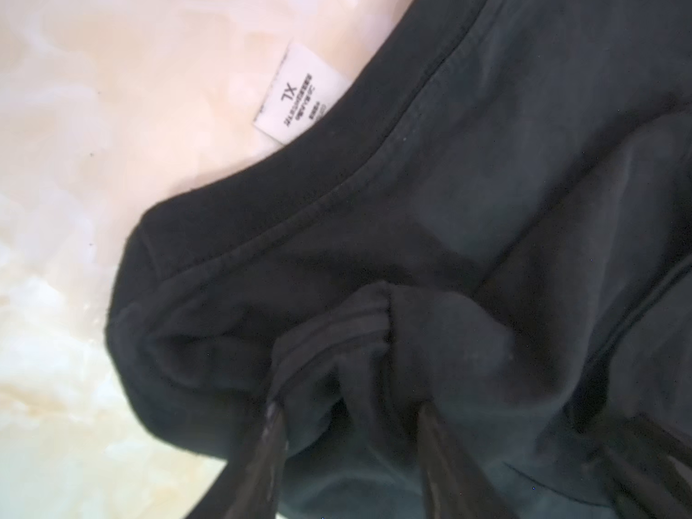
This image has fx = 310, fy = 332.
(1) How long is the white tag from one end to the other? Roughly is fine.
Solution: around 0.03 meters
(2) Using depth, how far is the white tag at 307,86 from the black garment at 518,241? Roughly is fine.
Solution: around 0.09 meters
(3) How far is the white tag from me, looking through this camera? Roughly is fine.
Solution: around 0.10 meters
